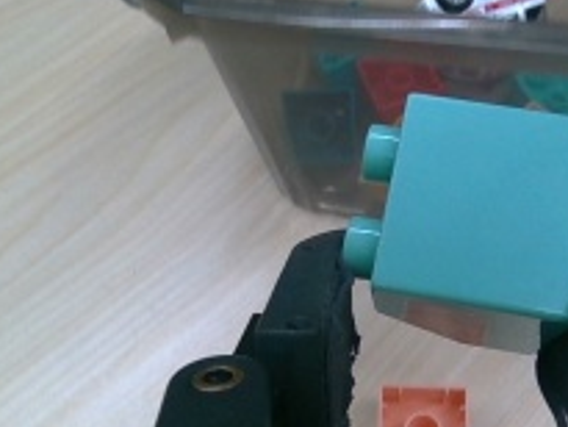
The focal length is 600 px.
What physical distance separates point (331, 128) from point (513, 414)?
0.127 meters

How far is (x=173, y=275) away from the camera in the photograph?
0.887ft

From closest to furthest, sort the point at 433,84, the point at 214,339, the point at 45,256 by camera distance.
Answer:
the point at 433,84 < the point at 214,339 < the point at 45,256

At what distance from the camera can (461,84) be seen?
16.8cm

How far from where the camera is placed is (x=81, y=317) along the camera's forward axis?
26.8 cm

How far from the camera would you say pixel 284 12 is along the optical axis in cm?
15.4

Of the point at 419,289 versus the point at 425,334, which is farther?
the point at 425,334

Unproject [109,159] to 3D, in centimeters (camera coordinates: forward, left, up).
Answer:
(30.9, 8.1, 2.5)

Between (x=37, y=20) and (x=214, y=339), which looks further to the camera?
(x=37, y=20)

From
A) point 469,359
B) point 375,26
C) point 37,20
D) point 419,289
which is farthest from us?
point 37,20

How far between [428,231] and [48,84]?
296 millimetres

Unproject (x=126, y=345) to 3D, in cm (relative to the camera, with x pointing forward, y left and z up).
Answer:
(25.8, 6.3, -5.4)

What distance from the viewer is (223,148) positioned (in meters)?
0.301

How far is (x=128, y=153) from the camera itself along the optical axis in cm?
30.9

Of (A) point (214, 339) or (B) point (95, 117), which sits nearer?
(A) point (214, 339)

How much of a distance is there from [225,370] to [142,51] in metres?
0.296

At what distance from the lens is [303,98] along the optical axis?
196mm

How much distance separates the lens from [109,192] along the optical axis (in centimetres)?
29.8

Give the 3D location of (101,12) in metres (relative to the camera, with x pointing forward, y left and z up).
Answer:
(0.364, 0.098, 0.110)

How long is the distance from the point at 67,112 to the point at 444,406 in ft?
0.774

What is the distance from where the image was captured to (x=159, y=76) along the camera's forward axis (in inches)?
13.09

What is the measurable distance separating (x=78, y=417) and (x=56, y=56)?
0.196 metres

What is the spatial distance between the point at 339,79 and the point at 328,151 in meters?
0.042
